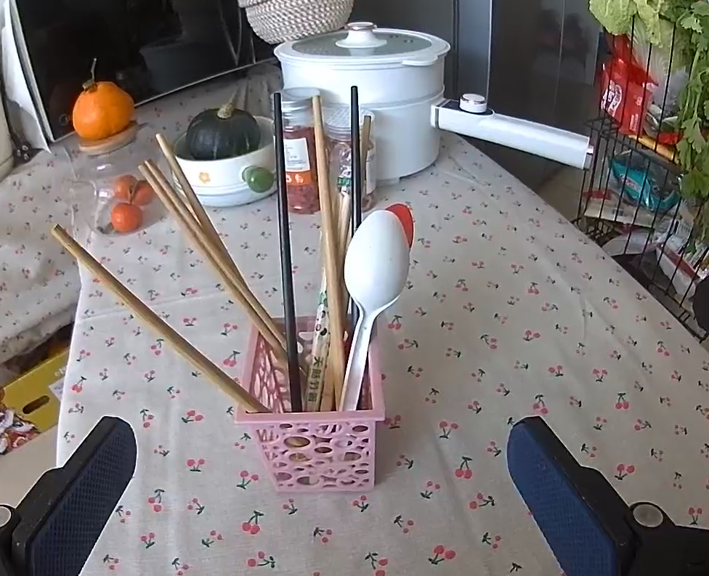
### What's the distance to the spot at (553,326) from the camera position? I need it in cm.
39.4 cm

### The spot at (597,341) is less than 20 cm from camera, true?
no

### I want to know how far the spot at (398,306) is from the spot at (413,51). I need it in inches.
12.5 in

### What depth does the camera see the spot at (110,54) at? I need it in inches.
20.4 in

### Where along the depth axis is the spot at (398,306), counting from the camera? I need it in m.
0.425 m

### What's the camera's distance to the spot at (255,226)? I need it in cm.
53.1 cm

